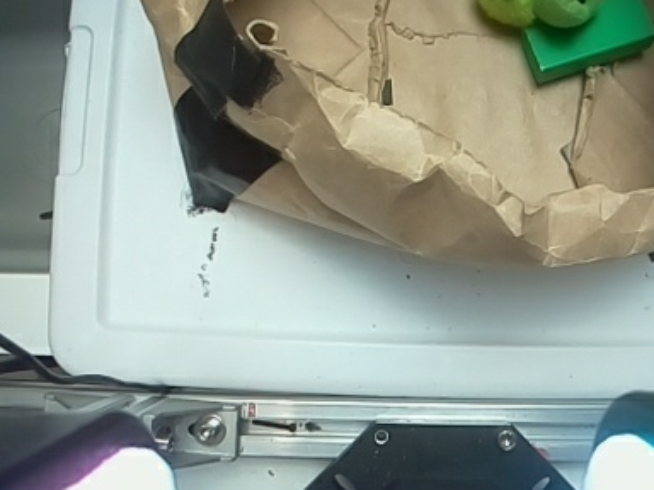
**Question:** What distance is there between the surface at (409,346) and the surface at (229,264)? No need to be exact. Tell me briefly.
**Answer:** About 10 centimetres.

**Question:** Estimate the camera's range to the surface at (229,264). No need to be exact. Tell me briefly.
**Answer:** That's 29 centimetres.

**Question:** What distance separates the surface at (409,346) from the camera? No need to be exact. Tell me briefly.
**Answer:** Estimated at 28 centimetres.

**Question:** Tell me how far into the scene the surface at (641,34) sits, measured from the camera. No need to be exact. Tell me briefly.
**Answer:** Somewhere near 26 centimetres.

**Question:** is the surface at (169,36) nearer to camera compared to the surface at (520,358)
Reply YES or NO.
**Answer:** YES

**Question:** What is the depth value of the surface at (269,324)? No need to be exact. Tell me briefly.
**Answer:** I'd estimate 29 centimetres.

